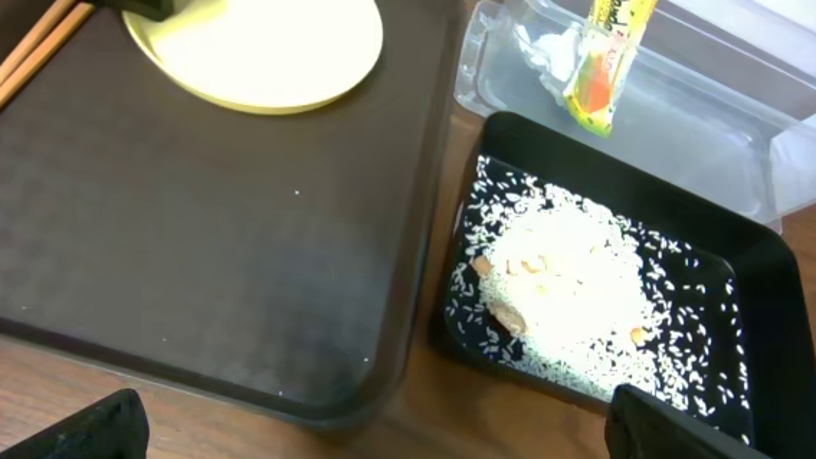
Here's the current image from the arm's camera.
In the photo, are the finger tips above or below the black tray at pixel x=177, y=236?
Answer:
Below
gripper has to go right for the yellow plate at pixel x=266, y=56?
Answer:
No
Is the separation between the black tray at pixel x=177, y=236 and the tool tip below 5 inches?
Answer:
No
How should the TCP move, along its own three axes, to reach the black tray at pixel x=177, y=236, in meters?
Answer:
Left 0.11 meters, down 0.03 meters, forward 0.18 meters
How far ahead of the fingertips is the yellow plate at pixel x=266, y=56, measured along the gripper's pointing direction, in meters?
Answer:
About 0.30 meters
